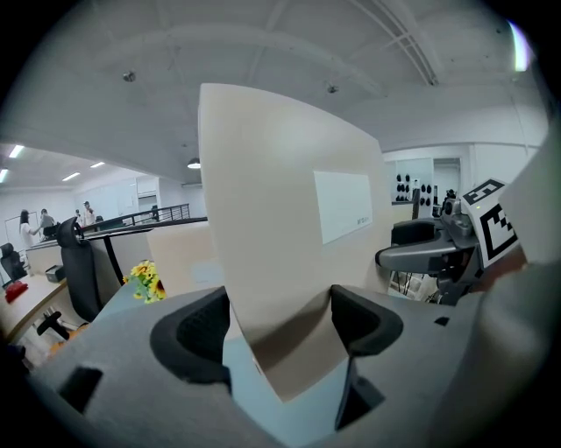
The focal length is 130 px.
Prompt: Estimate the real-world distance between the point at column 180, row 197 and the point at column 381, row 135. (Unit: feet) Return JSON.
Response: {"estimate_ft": 27.1}

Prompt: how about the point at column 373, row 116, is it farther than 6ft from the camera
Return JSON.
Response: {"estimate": true}

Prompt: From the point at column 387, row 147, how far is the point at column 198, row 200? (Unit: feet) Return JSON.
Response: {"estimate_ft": 27.9}

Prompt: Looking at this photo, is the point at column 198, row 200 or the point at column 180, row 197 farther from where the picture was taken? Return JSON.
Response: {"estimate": "point at column 198, row 200"}

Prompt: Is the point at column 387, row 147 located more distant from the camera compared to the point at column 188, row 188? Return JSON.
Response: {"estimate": false}

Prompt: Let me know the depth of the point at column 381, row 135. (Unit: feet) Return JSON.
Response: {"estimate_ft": 7.3}

